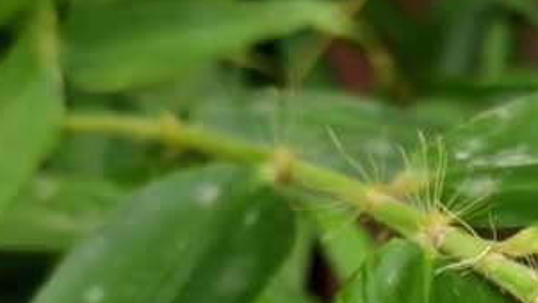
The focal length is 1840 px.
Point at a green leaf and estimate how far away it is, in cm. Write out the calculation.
Position in the image: (179, 34)
Opposite edges: (68, 52), (339, 9)
Span in pixels = sqrt((339 - 68)**2 + (52 - 9)**2) = 274 px
Real span ~ 5.2 cm
Distance = focal length * real span / span in pixels = 1840 * 5.2 / 274 = 34.9 cm
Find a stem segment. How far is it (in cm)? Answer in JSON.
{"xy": [342, 191], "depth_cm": 27.1}
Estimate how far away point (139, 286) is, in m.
0.284
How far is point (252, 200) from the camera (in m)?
0.290
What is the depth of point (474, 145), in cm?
26.8
